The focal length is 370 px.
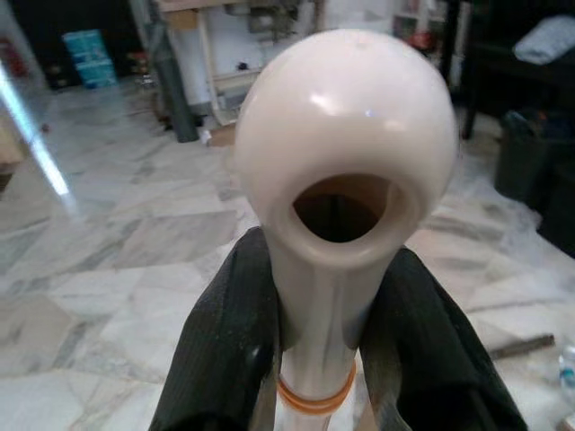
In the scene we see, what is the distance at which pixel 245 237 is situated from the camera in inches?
3.93

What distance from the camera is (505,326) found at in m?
0.95

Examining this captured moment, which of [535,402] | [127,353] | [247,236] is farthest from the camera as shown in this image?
[127,353]

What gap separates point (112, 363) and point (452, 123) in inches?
43.62

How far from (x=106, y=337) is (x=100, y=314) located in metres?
0.10

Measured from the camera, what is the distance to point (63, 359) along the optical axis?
3.251 ft

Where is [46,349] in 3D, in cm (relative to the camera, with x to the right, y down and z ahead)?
(-67.4, 37.5, 101.9)

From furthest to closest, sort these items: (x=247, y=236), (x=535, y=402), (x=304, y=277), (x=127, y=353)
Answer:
1. (x=127, y=353)
2. (x=535, y=402)
3. (x=247, y=236)
4. (x=304, y=277)

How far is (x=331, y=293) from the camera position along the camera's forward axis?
0.06 meters

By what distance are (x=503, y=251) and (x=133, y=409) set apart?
3.790 ft

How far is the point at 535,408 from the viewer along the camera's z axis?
2.611 feet

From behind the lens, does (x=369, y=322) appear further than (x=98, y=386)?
No

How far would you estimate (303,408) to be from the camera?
103 mm

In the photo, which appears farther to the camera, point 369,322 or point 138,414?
point 138,414

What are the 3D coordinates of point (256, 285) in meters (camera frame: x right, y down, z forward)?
(-0.006, 0.013, 0.069)

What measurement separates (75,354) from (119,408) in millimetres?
233

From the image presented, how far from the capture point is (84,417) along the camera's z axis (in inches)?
34.12

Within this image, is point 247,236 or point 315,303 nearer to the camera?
point 315,303

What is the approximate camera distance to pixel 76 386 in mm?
927

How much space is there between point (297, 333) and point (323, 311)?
1.2cm

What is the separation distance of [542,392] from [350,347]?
99.4 centimetres

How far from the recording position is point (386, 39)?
6.1 cm

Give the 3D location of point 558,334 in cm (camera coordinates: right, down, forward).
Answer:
(68.4, 30.0, 91.7)
